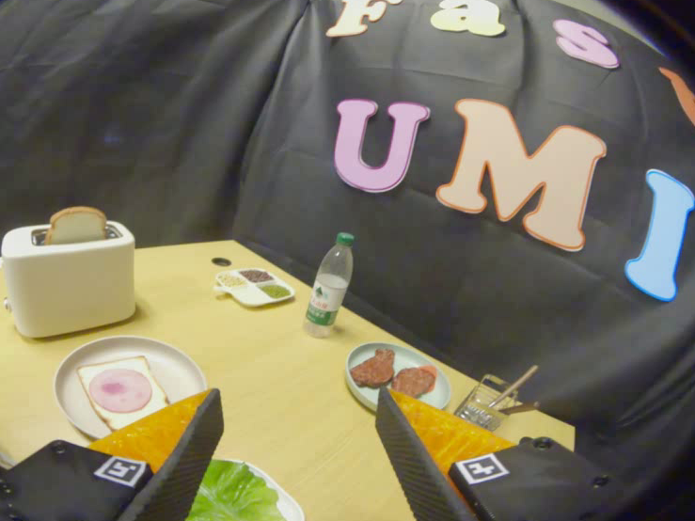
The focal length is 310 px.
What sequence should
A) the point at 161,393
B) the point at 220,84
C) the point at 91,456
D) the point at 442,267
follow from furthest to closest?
the point at 220,84, the point at 442,267, the point at 161,393, the point at 91,456

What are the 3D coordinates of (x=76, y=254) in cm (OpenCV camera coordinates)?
(-36.4, -1.6, 29.9)

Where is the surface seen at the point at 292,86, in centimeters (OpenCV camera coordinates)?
(-16.5, -68.8, 88.3)

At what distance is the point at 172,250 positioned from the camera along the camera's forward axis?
76.9 centimetres

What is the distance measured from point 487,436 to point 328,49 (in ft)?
3.66

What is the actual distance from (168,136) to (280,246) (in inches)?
22.51

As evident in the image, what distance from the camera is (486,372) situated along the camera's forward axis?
0.65 meters

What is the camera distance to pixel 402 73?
2.218 ft

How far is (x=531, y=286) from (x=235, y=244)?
2.893 ft

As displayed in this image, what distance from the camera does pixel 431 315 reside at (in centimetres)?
73.2

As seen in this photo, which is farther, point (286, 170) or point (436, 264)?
point (286, 170)

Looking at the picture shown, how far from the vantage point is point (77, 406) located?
218 mm

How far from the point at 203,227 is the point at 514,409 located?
1.08 m

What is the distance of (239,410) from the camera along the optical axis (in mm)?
350

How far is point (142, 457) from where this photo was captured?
6.1cm

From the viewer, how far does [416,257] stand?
29.07 inches

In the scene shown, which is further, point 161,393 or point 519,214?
point 519,214

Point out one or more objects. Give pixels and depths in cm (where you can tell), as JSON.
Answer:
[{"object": "small white tray", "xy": [289, 513]}, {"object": "browned bread slice", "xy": [76, 226], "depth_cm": 29.5}, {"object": "crinkled green lettuce leaf", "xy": [235, 511]}, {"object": "white toaster", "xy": [68, 282], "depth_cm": 29.7}, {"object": "round plate", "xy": [179, 365], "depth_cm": 36.5}]
